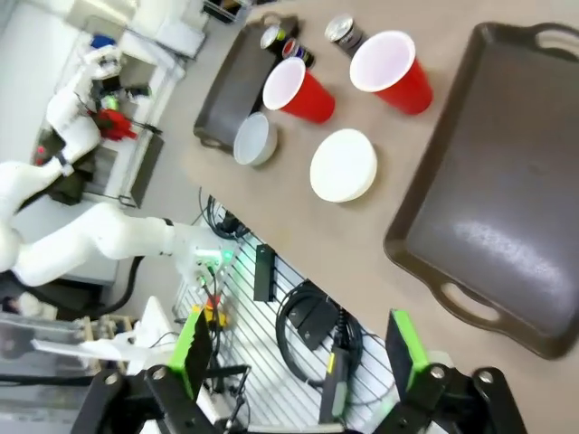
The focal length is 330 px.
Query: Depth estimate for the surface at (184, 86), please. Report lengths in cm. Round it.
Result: approx. 349 cm
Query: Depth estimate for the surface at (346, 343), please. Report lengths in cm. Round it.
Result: approx. 62 cm
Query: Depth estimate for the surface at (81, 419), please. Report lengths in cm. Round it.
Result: approx. 8 cm
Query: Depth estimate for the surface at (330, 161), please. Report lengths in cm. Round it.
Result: approx. 50 cm
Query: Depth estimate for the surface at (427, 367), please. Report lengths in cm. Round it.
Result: approx. 11 cm
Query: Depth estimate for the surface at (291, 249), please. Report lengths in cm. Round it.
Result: approx. 60 cm
